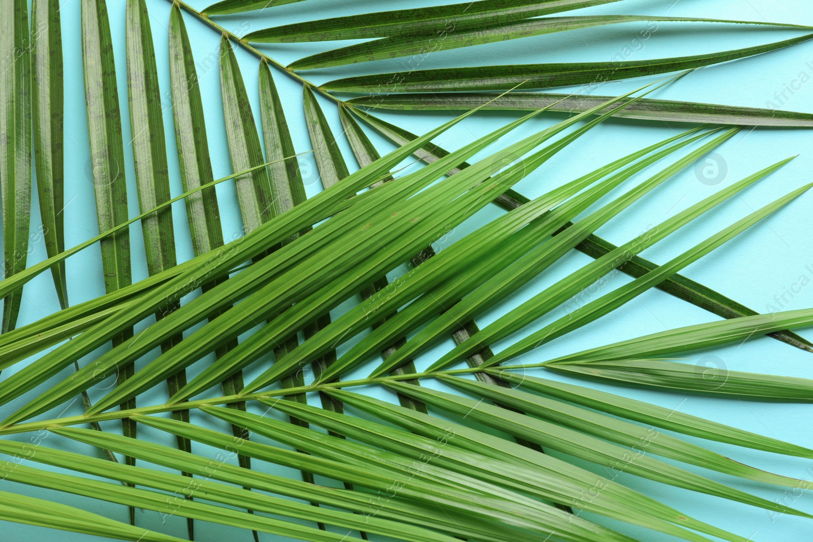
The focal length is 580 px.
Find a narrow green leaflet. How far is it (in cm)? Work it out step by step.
Pixel: (283, 197)
Edge pixels: (263, 61), (322, 525)
Size in pixels = √((322 − 263)² + (525 − 61)²) = 468 px
Real size ≈ 26.7 cm
Depth = focal length × real size ÷ size in pixels = 580 × 26.7 ÷ 468 = 33.1 cm
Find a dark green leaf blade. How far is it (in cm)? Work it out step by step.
Pixel: (243, 143)
Edge pixels: (223, 34), (259, 224)
Size in pixels = √((259 − 223)² + (224 − 34)²) = 193 px
Real size ≈ 11.1 cm
Depth = focal length × real size ÷ size in pixels = 580 × 11.1 ÷ 193 = 33.4 cm
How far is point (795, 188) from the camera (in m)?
0.364
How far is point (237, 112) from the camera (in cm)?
33.6
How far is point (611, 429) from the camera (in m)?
0.283
